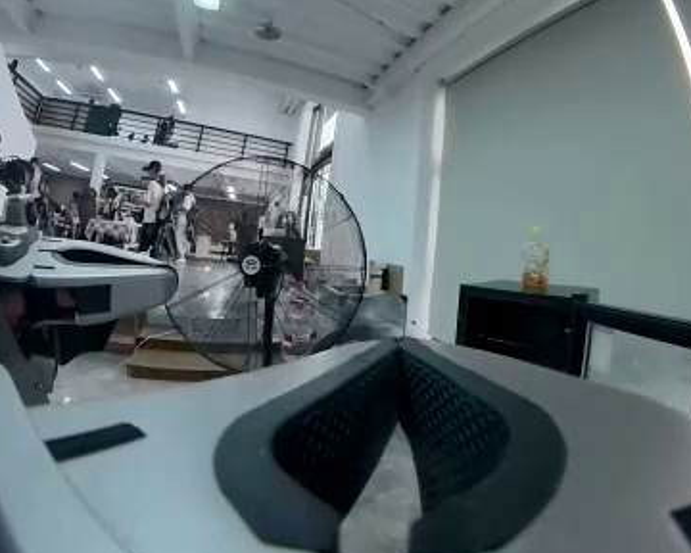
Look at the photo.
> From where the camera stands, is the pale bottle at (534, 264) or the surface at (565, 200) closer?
I'd say the pale bottle at (534, 264).
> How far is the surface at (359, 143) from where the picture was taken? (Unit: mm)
About 3280 mm from the camera.
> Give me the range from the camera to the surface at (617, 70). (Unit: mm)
Maybe 774 mm.
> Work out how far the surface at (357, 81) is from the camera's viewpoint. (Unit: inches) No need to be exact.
Depth: 113 in.
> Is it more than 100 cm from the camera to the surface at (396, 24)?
yes
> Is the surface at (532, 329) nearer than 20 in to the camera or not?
no
